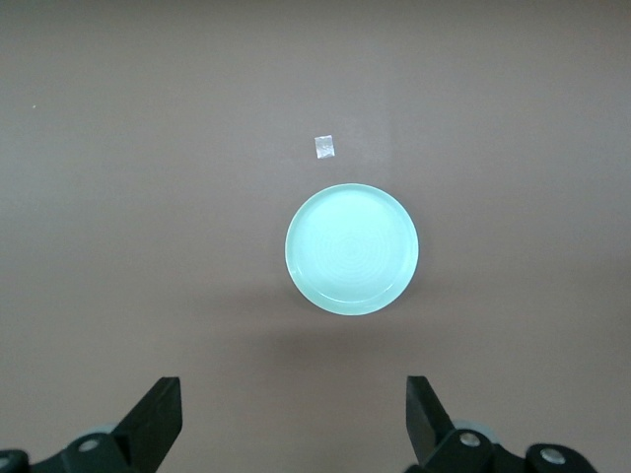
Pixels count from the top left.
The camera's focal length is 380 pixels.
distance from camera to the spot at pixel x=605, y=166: 52.0 centimeters
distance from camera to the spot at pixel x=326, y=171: 53.4 centimeters
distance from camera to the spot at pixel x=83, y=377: 57.5 centimeters
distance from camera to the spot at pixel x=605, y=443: 56.1 centimeters
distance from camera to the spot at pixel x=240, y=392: 57.0 centimeters
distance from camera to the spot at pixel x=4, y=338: 57.4 centimeters
